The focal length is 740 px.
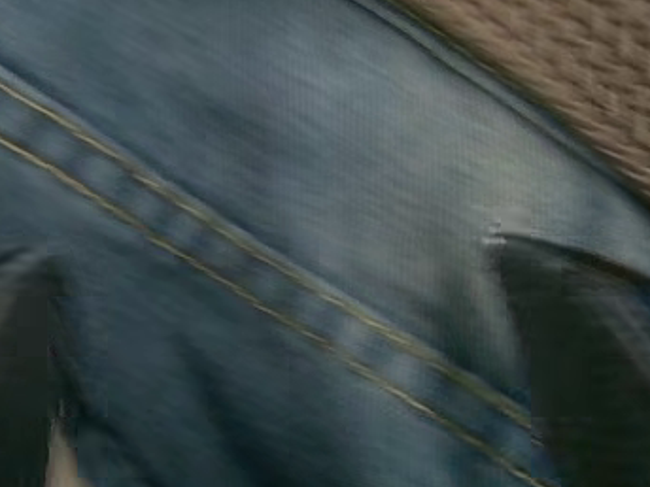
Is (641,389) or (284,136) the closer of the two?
(641,389)

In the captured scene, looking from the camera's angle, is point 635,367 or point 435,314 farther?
point 435,314

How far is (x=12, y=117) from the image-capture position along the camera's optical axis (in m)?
0.115

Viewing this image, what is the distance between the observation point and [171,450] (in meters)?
0.111

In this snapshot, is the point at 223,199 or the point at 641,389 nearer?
the point at 641,389

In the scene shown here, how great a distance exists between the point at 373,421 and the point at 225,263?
0.033m

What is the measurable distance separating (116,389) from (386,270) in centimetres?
4.5

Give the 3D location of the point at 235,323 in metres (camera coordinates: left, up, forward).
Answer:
(0.014, -0.012, 0.116)

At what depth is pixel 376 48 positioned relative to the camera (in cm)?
11.5

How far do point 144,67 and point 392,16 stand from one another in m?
0.040

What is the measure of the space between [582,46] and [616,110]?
1.1 cm

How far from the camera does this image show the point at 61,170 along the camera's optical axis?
11.6 cm

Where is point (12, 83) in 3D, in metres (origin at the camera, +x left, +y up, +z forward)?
(0.051, 0.026, 0.115)

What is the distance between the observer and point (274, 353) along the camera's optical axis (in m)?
0.116

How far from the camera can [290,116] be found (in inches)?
4.46

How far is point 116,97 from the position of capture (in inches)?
4.54

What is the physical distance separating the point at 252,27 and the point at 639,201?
6.4 cm

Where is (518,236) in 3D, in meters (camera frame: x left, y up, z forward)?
(-0.026, 0.001, 0.105)

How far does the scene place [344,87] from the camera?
11.4 centimetres

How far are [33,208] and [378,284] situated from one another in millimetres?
57

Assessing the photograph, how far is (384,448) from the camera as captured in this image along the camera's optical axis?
113 mm
